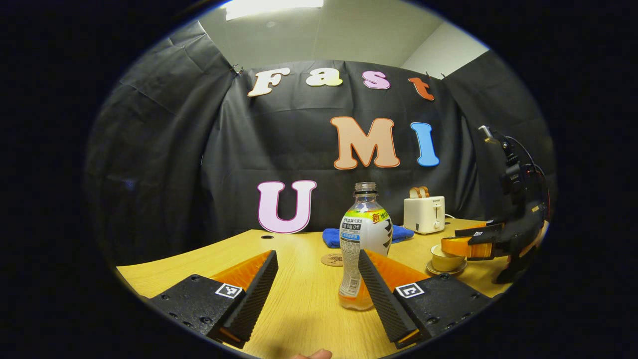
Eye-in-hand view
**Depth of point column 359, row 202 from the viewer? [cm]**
~17.5 centimeters

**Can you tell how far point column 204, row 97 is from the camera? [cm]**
~61.2 centimeters

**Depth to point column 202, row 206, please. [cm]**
~67.7 centimeters

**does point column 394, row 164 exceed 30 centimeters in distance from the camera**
yep

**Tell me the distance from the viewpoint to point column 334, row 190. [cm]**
~72.1 centimeters

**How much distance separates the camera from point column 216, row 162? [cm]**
~68.3 centimeters

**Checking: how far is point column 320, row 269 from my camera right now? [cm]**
~29.4 centimeters

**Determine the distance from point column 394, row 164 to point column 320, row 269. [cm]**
~63.7 centimeters

